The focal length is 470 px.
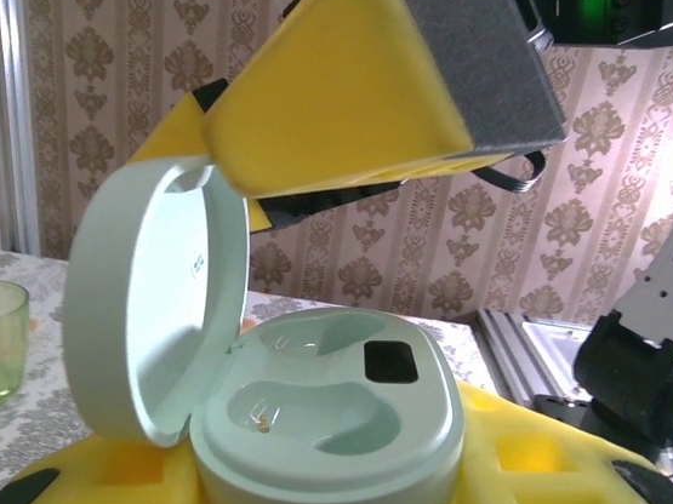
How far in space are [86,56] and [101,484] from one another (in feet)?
2.382

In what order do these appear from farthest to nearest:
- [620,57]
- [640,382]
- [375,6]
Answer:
[620,57] → [640,382] → [375,6]

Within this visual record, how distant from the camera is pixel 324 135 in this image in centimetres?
7.2

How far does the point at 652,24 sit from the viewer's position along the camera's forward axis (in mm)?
195

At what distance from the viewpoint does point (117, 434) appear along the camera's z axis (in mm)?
60

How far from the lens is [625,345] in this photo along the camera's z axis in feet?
1.267

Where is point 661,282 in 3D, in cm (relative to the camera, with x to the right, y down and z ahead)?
(25.7, 2.4, 37.8)

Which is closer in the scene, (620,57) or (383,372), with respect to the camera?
(383,372)

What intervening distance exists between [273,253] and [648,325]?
1.612 ft

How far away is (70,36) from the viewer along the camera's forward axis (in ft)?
2.068

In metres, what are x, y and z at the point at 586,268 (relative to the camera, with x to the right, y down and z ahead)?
(0.370, 0.024, 0.707)

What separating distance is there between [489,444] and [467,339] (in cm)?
60.7

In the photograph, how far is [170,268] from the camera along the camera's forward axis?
0.077 metres

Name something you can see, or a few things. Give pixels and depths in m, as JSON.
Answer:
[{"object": "charging case", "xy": [332, 421], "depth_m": 0.069}]

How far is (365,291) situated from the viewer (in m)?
0.738

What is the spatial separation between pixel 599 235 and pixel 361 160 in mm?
722

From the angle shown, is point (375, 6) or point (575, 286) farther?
point (575, 286)

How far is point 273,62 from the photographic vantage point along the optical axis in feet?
0.226
